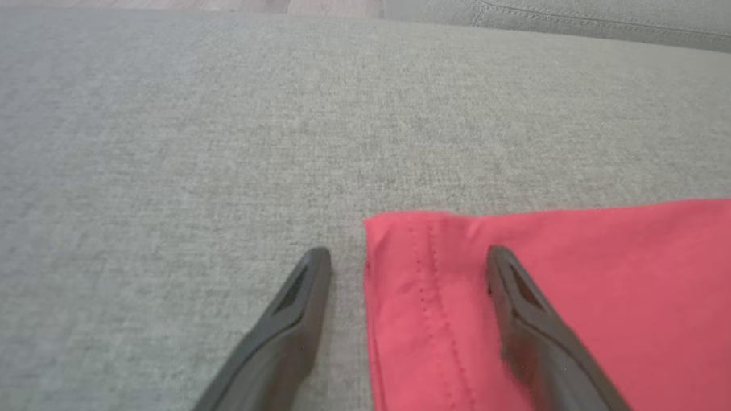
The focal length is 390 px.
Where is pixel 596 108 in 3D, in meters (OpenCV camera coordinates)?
(0.097, -0.041, 0.159)

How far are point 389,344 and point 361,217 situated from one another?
0.128ft

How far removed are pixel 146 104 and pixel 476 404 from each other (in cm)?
14.9

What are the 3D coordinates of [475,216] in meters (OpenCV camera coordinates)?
(0.032, 0.003, 0.112)

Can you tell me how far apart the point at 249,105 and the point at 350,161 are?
1.95 inches

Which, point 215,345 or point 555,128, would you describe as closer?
point 215,345

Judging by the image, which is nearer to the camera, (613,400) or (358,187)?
(613,400)

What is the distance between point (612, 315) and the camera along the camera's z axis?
0.297 ft

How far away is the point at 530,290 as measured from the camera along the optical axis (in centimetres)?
8.4

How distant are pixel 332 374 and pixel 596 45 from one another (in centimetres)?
23.2

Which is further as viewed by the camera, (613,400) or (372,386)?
(372,386)

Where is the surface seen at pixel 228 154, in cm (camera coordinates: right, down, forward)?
(-4.3, -1.6, 13.2)

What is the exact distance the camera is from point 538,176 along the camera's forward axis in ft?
0.41

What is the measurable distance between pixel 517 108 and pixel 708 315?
9.9cm

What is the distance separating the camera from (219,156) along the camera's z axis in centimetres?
13.1

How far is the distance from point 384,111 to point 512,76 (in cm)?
6.9

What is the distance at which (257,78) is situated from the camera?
0.17 meters

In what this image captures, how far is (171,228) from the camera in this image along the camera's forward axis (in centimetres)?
11.0

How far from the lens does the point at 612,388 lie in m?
0.06

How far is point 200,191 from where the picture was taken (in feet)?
0.39

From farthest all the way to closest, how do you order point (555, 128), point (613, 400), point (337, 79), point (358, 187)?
point (337, 79) → point (555, 128) → point (358, 187) → point (613, 400)

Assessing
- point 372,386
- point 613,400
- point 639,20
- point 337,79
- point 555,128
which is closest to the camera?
point 613,400

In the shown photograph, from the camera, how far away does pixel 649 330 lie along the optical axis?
0.286ft
